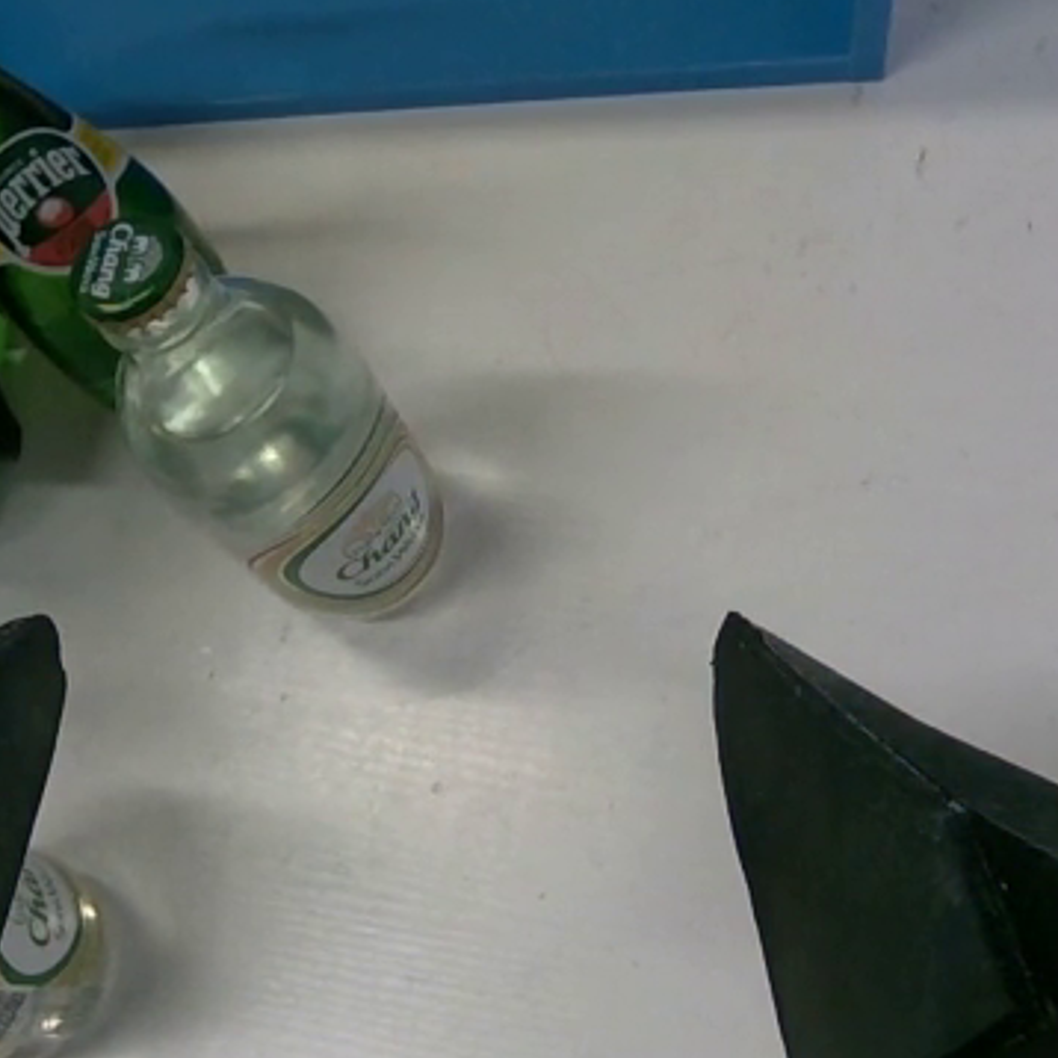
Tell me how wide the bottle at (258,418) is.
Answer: 0.057 m
